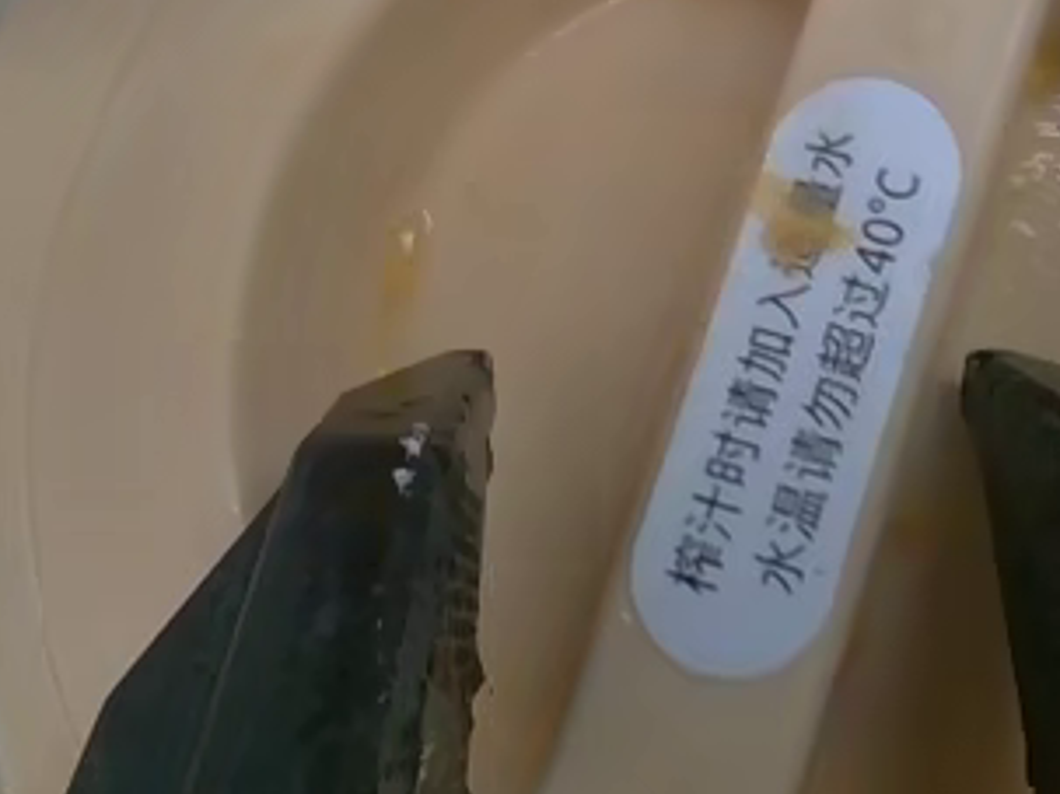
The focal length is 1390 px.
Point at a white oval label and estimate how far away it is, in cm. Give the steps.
Pixel: (802, 376)
Edge pixels: (702, 672), (890, 82)
Size in the image = sqrt((890 - 702)**2 + (672 - 82)**2) = 619 px
Physical size ~ 4.0 cm
Depth = focal length * physical size / size in the image = 1390 * 4.0 / 619 = 9.0 cm
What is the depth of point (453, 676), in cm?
8.6
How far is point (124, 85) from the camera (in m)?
0.104
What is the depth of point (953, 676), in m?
0.097
